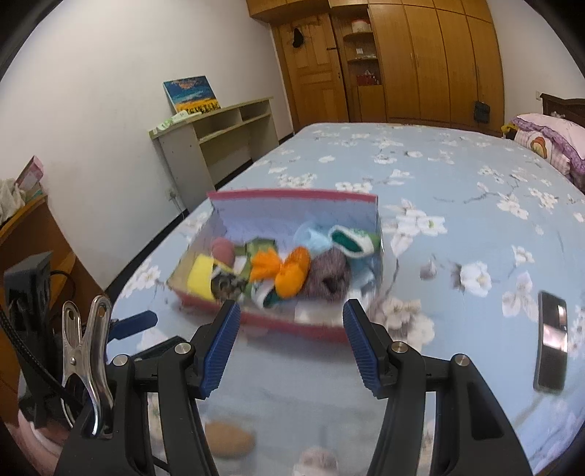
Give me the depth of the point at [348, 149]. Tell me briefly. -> The distance between the lens and the point at [348, 149] is 0.736 meters.
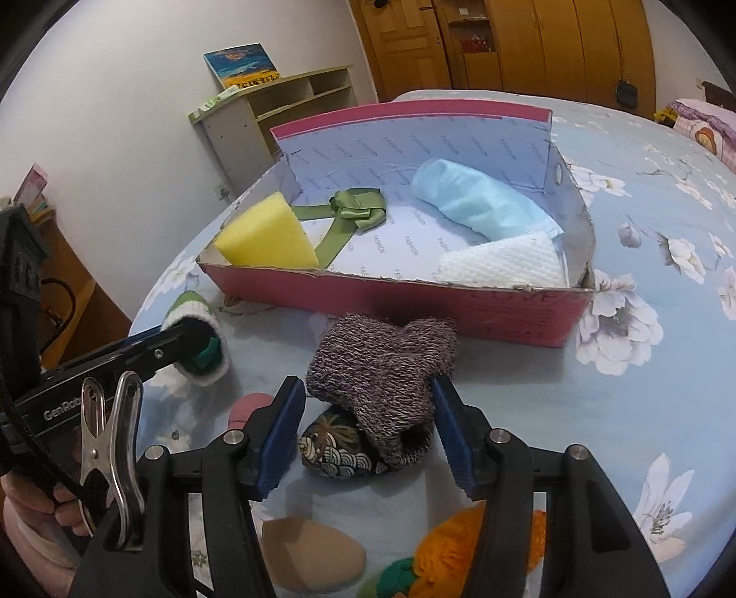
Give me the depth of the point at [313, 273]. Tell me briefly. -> The distance between the lens and the point at [313, 273] is 0.153 meters.
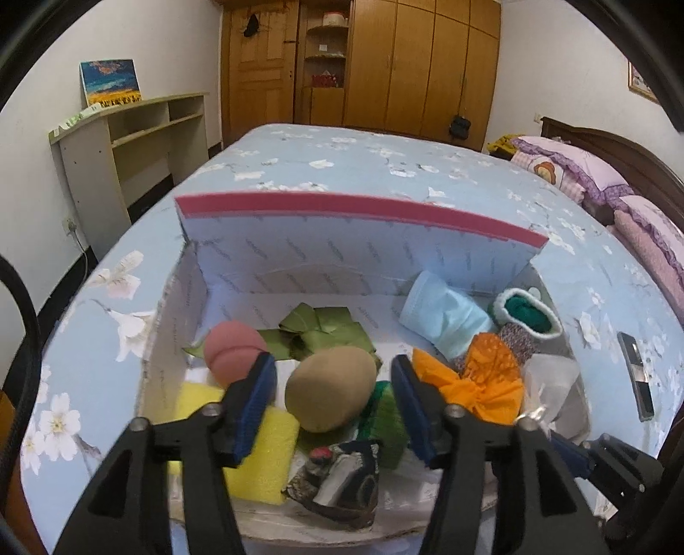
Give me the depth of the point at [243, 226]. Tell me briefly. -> The distance between the lens and the point at [243, 226] is 0.154 meters.
